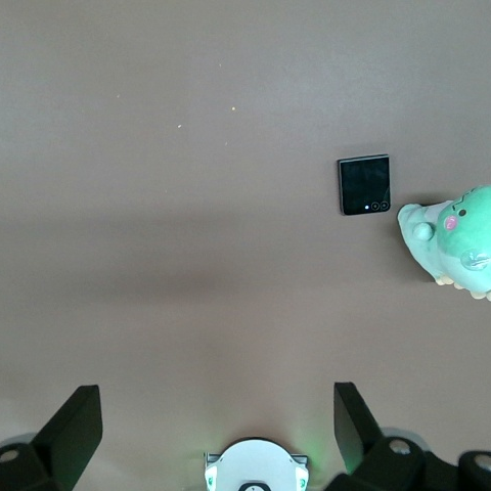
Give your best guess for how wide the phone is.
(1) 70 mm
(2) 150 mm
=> 1
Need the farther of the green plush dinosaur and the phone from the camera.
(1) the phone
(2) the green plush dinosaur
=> 1
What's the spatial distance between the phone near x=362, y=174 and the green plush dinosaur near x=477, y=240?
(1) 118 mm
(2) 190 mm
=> 2
